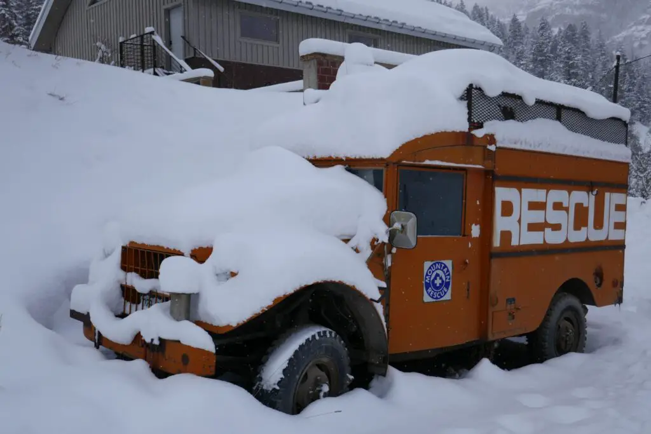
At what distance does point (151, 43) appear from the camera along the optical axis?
17.5 metres

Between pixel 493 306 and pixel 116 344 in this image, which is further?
pixel 493 306

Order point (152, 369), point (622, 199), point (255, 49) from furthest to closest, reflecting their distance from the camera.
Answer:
point (255, 49) → point (622, 199) → point (152, 369)

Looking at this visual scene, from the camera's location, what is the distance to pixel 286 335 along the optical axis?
12.7 feet

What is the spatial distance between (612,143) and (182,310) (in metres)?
5.04

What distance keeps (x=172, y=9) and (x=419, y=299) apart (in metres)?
16.4

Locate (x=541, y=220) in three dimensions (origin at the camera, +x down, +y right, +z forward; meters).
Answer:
(0.03, 1.97, 5.58)

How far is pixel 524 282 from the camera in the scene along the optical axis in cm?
544

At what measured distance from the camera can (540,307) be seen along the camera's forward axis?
223 inches

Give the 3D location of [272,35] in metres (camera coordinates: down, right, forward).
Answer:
(-5.68, -1.66, 19.12)

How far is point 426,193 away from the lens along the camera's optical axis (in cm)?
465

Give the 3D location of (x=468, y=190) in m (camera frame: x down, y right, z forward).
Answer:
(-0.21, 1.17, 4.97)

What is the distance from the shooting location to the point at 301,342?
376 centimetres

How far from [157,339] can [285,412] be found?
0.87 m

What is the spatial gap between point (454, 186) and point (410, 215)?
41.2 inches

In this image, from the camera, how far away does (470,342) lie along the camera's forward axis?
5.07m

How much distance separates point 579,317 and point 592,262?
0.58m

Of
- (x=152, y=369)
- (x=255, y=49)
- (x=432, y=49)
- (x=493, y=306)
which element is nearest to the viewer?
(x=152, y=369)

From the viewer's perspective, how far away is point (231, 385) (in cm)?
359

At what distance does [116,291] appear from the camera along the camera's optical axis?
420 cm

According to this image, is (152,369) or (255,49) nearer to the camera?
(152,369)

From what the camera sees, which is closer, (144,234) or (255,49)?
(144,234)

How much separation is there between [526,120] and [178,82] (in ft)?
25.4
